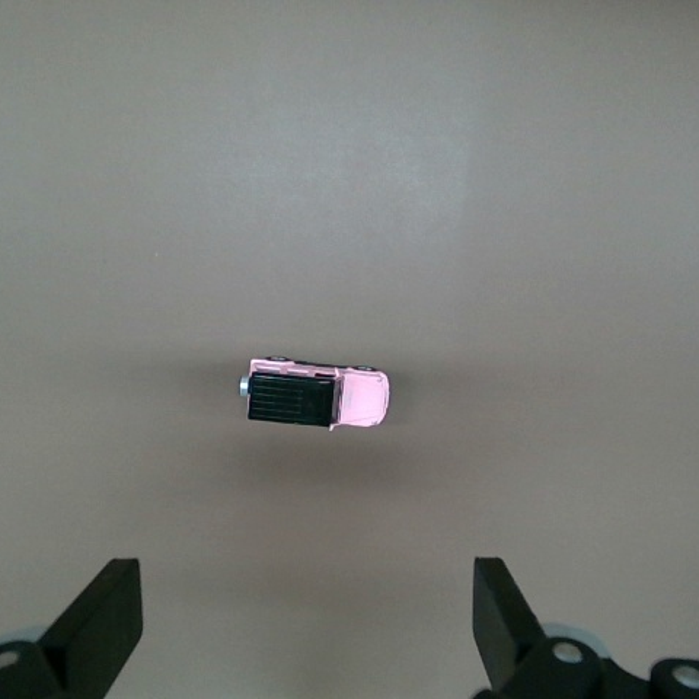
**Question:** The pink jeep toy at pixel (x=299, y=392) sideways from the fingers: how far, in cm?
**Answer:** 2.8 cm left

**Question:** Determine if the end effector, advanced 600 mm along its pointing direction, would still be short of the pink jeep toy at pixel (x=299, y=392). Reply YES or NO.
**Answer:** NO

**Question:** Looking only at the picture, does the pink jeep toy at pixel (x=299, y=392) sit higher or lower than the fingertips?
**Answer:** higher

